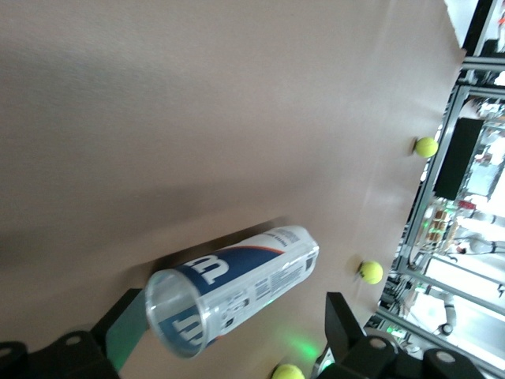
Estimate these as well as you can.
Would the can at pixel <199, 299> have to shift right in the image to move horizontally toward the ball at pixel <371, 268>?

yes

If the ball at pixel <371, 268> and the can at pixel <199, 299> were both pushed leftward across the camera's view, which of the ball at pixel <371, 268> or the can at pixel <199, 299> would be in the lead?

the can

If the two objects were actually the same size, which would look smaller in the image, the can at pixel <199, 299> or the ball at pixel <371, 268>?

the ball

